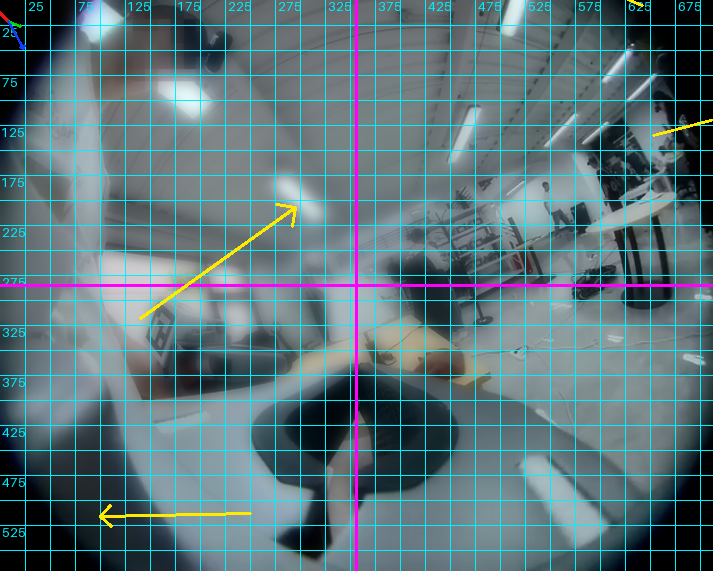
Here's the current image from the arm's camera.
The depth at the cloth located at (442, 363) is 40 cm.
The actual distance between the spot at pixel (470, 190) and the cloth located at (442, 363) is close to 478 cm.
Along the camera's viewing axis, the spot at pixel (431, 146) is 217 cm out.
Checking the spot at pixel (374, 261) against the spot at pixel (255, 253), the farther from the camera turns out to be the spot at pixel (374, 261).
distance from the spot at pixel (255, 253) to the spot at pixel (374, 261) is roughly 271 cm
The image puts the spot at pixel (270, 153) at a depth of 149 cm.
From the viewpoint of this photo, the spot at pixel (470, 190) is 351 cm away.
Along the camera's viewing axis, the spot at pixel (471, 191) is 348 cm out.
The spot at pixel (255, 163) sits 152 cm from the camera.
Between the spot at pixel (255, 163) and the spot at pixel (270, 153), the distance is 21 cm.
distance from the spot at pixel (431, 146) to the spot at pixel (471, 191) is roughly 211 cm
